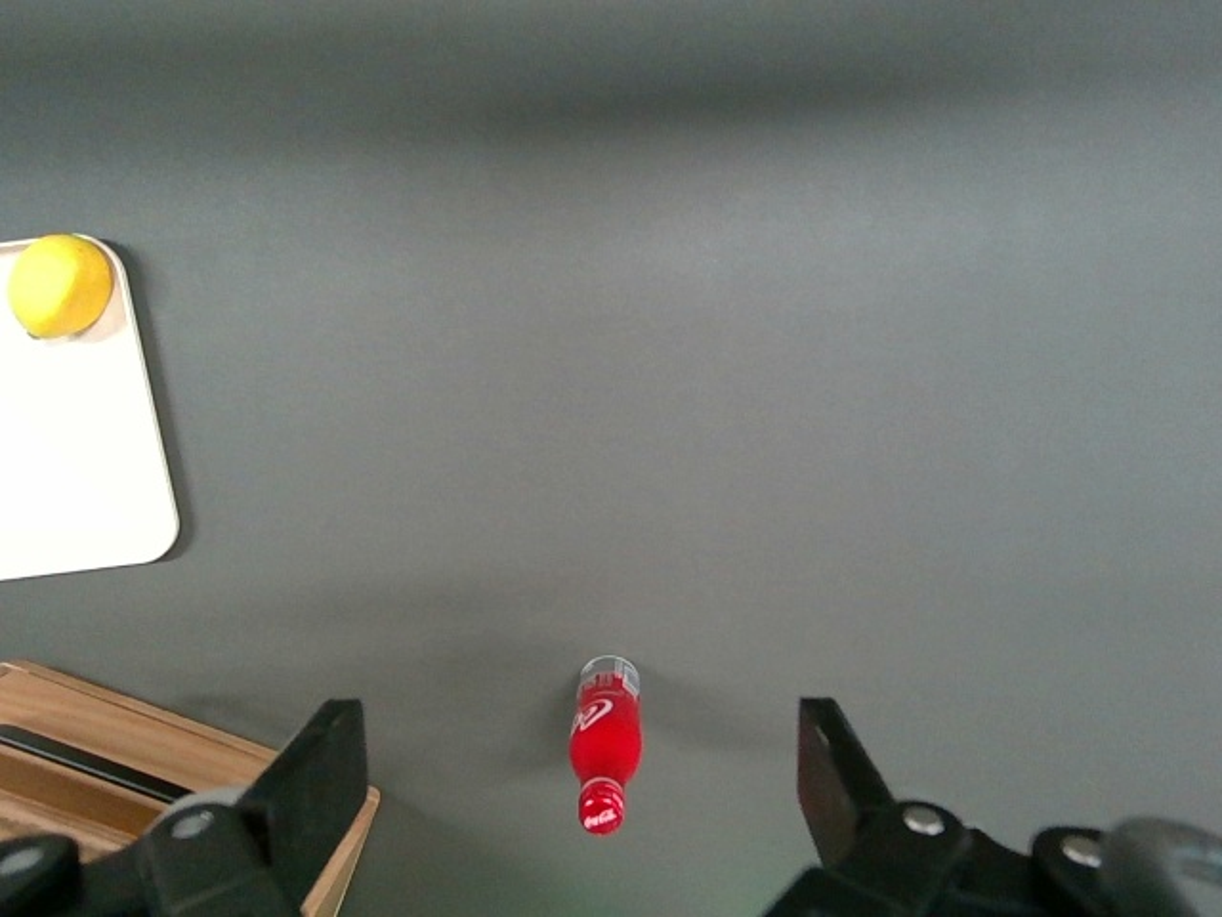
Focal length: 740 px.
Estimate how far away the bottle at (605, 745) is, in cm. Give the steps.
Physical span: about 5.3 cm
Opposite edges: (569, 745), (642, 745)
Span in the image = 642 - 569 = 73 px
Depth = focal length * physical span / span in the image = 740 * 5.3 / 73 = 53.7 cm
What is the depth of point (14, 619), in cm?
62.6
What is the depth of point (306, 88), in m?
0.572
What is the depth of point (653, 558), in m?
0.622
